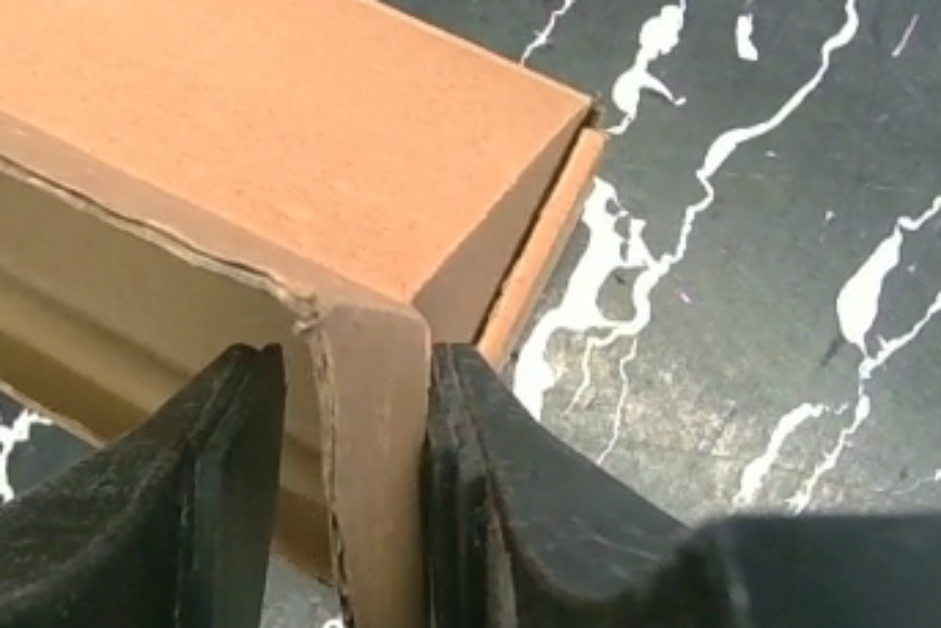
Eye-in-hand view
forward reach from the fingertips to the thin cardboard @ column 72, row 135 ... 14 millimeters.
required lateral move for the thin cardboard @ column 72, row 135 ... Left.
